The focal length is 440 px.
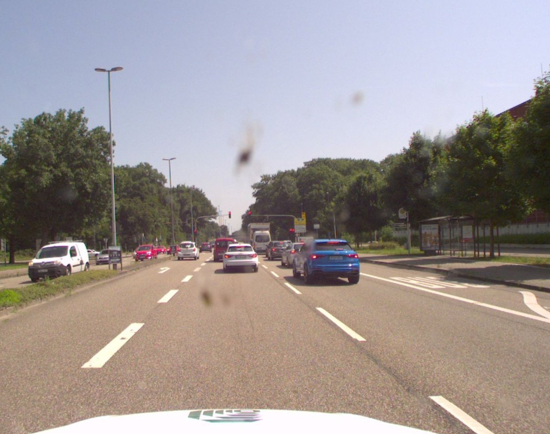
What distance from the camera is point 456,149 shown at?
2712 cm

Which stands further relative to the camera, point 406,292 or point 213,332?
point 406,292

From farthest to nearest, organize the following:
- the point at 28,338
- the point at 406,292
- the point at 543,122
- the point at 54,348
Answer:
the point at 543,122
the point at 406,292
the point at 28,338
the point at 54,348

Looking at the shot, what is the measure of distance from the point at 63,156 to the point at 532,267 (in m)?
42.0

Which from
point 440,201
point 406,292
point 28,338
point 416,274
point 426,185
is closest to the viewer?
point 28,338

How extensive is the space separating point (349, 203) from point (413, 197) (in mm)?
16359

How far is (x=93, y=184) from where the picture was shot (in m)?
43.2

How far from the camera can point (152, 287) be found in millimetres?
14564

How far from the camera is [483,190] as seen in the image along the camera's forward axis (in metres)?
26.6

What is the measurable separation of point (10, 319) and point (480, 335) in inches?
345

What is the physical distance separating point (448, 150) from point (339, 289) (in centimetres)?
1735

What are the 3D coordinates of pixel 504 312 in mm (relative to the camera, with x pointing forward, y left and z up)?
(9624, -4573, -1963)

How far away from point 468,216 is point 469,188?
3.41 meters

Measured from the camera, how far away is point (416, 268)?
22.8 metres

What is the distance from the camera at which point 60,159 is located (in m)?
44.6

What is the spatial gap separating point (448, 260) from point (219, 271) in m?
12.7

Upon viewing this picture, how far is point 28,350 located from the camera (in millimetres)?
5883

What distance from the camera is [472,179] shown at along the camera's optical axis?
25543 mm

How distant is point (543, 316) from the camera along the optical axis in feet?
30.3

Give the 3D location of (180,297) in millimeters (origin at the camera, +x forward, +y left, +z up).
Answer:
(12213, 2753, -2263)

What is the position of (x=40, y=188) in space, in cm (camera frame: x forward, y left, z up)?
(3812, 2150, 262)

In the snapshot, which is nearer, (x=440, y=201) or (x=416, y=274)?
(x=416, y=274)
